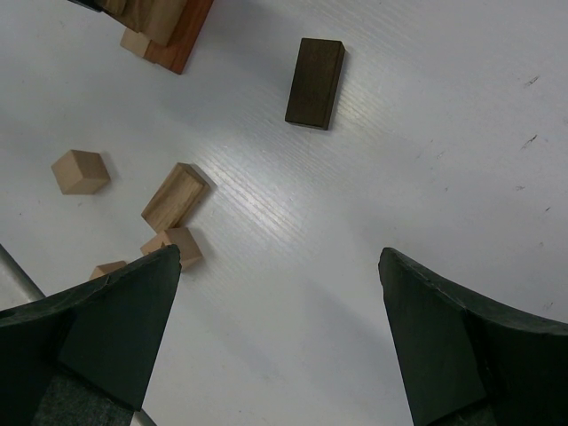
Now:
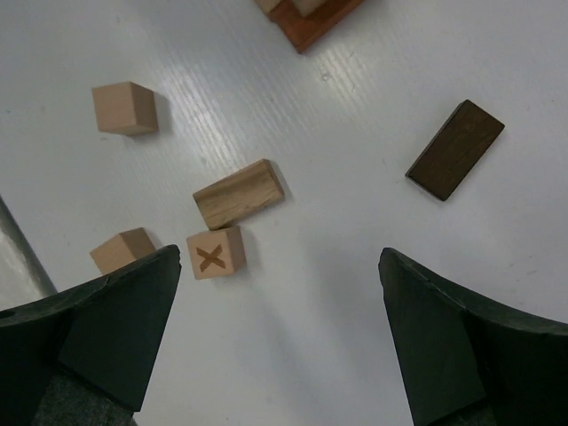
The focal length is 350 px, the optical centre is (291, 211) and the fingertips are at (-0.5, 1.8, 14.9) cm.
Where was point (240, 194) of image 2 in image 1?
[171, 198]
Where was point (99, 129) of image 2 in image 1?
[63, 193]
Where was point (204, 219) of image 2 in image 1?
[154, 230]
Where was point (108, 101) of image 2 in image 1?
[62, 170]
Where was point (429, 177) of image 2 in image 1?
[300, 112]
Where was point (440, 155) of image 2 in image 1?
[301, 91]
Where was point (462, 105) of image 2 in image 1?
[301, 44]
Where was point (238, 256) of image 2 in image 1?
[186, 249]
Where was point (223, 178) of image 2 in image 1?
[156, 192]
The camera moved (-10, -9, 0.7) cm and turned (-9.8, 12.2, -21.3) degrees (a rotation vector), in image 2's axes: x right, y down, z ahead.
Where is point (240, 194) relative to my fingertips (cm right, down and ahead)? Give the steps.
In image 1: (171, 198)
Lens distortion: small
With the camera's turn undone = (171, 198) rotated by (9.8, -12.2, 21.3) degrees = (103, 69)
Parallax in x = 103 - 240 = -137 px
Pixels from centre = 103 - 291 = -188 px
Depth = (focal length × move right - pixels from centre × move ahead) / parallax = (350 × (-10) - (-188) × 0.7) / (-137) = (-3500 - (-131.6)) / (-137) = -3368.4 / (-137) = 24.6 cm
Right of the camera = (x - centre x) × depth / focal length = (240 - 291) × 24.6 / 350 = -3.6 cm
Down from the camera = (y - centre y) × depth / focal length = (194 - 211) × 24.6 / 350 = -1.2 cm
From the fingertips = (right, down, depth) - fingertips = (-3.6, -1.2, 24.6) - (-0.5, 1.8, 14.9) = (-3.1, -3.0, 9.7) cm
Between the fingers? no
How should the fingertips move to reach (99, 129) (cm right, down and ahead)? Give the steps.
In image 1: (63, 193)
Lens distortion: small
With the camera's turn undone = (63, 193) rotated by (9.8, -12.2, 21.3) degrees = (-35, 5)
Parallax in x = -35 - 99 = -134 px
Pixels from centre = -35 - 291 = -326 px
Depth = (focal length × move right - pixels from centre × move ahead) / parallax = (350 × (-10) - (-326) × 0.7) / (-134) = (-3500 - (-228.2)) / (-134) = -3271.8 / (-134) = 24.4 cm
Right of the camera = (x - centre x) × depth / focal length = (99 - 291) × 24.4 / 350 = -13.4 cm
Down from the camera = (y - centre y) × depth / focal length = (129 - 211) × 24.4 / 350 = -5.7 cm
From the fingertips = (right, down, depth) - fingertips = (-13.4, -5.7, 24.4) - (-0.5, 1.8, 14.9) = (-12.9, -7.5, 9.5) cm
Between the fingers? no
